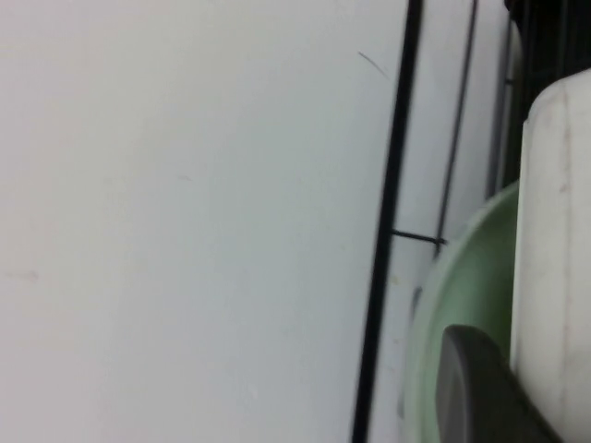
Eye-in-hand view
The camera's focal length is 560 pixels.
what is distance of the point at <292, 281> to the camera
Give it in inches. A rough figure will do. Don't use digits.
thirteen inches

Give the 3D distance separating the point at <292, 281> and the point at <185, 299>. Give it in inches. A rough figure will do. Don't use digits.
three inches

Quick sanity check: the point at <260, 110> more than 30 inches out from the camera?
nope

How far does the camera sit from the point at <393, 124>? Give it in inches. A rough figure will do. Don't use digits.
fifteen inches

distance from camera to the point at <116, 313>? Give it in inches. A rough figure will do. Don't use digits.
eleven inches

